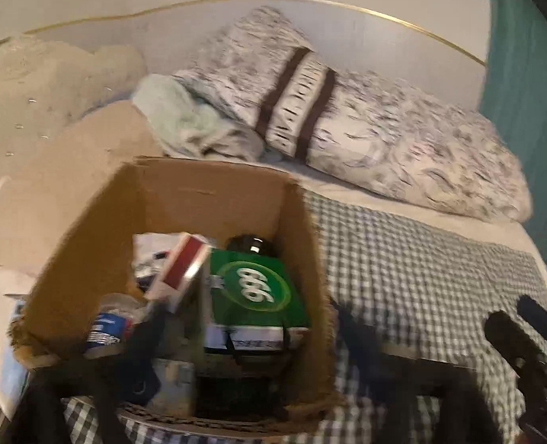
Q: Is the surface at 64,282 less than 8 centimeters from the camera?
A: no
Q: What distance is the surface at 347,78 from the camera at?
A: 55.6 centimeters
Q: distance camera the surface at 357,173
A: 51.5 centimeters
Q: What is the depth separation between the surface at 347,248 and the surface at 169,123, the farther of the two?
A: 9.7 centimeters
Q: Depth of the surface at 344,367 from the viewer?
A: 25.1 centimeters
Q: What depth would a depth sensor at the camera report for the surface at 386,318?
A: 30.8 centimeters
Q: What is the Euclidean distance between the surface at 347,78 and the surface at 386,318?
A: 57.6 centimeters
